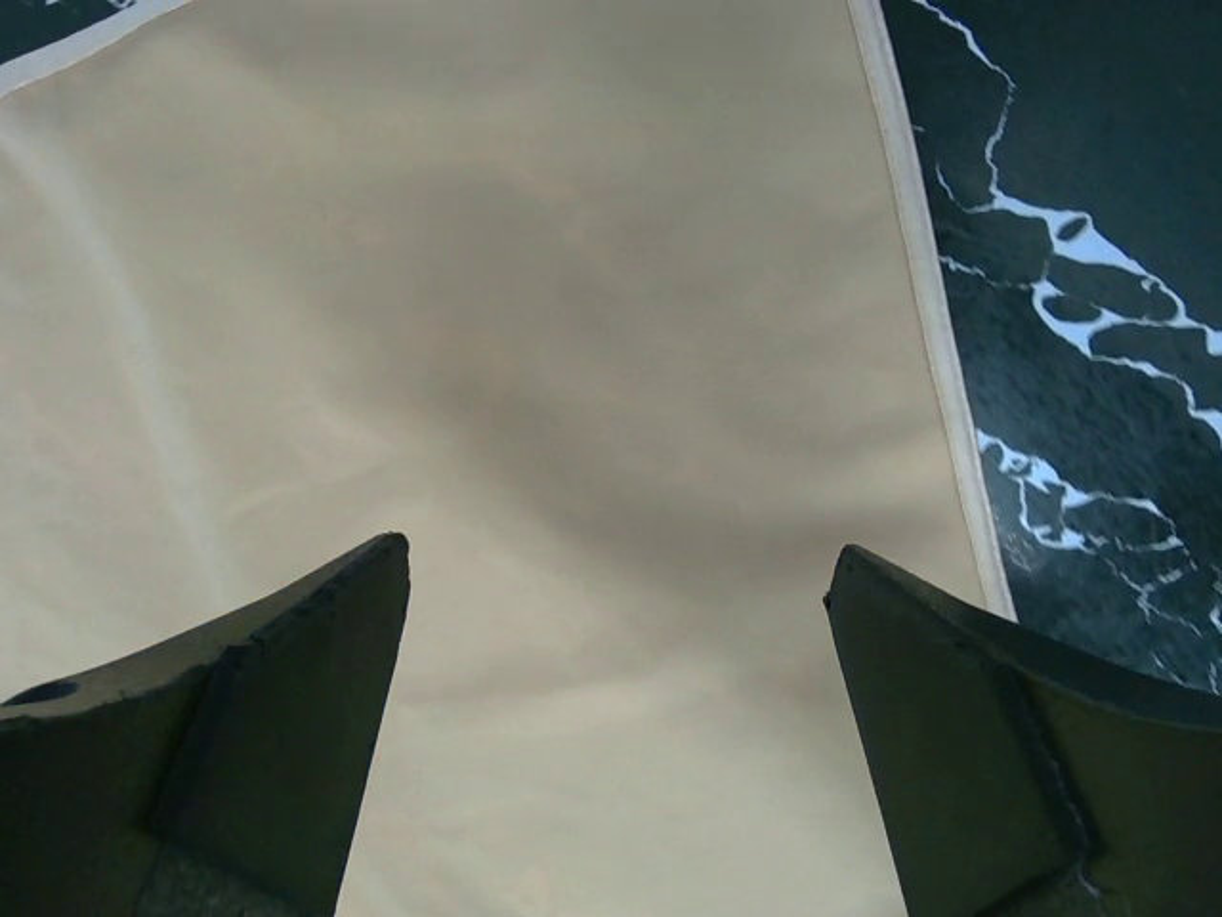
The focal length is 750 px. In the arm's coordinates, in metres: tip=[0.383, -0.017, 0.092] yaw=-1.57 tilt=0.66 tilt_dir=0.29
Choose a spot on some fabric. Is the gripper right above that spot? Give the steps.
Fabric: pixel (524, 285)
Going straight down, the gripper lands at: (670, 470)
Gap right in the picture ~ -0.043 m
Gap up in the picture ~ 0.053 m
Picture right, in the arm's axes = (cos(yaw), sin(yaw)) = (cos(-1.57), sin(-1.57)) = (0.001, -1.000)
Picture up, in the arm's axes = (-sin(yaw), cos(yaw)) = (1.000, 0.001)
Move = gap right * picture right + gap up * picture up = -0.043 * (0.001, -1.000) + 0.053 * (1.000, 0.001) = (0.053, 0.043) m
New position = tip + move = (0.383, -0.017) + (0.053, 0.043) = (0.436, 0.026) m
Length of the move = sqrt(0.053**2 + 0.043**2) = 0.068 m
Lined up (within 0.02 m)? 0.068 >= 0.02, so no
